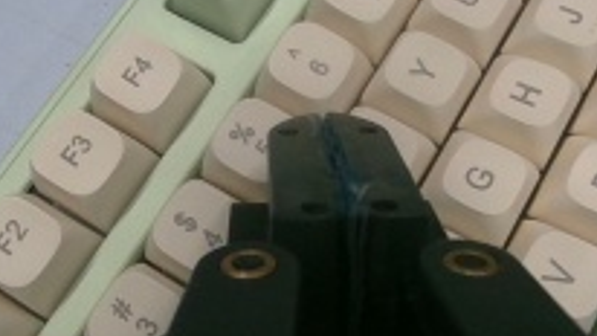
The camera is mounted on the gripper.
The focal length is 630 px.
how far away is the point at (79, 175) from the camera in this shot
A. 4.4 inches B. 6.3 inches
A.
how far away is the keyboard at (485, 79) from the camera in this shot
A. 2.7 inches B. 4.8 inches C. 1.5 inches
B.
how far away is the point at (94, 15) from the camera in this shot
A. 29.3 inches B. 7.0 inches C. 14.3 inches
B.
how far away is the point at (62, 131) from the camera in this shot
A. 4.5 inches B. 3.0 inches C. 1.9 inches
A.
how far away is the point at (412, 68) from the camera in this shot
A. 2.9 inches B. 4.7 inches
B.
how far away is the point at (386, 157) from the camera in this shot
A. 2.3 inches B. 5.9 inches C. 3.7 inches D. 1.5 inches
C.
